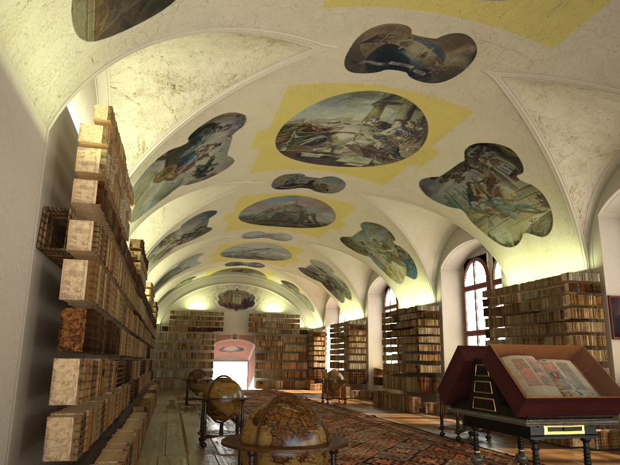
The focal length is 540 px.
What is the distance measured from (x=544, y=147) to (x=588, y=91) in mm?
1860

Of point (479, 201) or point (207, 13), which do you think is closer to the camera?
point (207, 13)

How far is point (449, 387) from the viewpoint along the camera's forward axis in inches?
267

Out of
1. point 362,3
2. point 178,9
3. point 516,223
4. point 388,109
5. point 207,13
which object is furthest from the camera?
point 516,223

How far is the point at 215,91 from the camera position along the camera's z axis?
1004cm

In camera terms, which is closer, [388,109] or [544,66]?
[544,66]

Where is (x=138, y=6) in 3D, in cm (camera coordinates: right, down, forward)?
(-194, -268, 610)

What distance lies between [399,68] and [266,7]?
12.1 ft

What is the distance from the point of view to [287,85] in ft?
35.6

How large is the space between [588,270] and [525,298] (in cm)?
167

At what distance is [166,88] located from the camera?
384 inches

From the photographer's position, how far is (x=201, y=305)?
35.3 meters

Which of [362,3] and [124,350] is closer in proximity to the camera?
[362,3]

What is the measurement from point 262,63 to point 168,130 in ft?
7.24

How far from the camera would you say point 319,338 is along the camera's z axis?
34.5 m

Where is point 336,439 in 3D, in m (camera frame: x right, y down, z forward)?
(0.27, 2.00, 5.48)

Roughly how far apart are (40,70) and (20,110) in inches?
20.6

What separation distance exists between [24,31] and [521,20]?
25.3 feet

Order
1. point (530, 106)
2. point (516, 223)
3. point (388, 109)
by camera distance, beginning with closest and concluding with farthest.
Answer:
point (530, 106) < point (388, 109) < point (516, 223)

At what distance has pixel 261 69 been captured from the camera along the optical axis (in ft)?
32.4

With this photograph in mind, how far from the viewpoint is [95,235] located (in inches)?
244

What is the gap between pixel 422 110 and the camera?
12.3 m

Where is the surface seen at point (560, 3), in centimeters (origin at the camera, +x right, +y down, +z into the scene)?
(396, -379, 849)
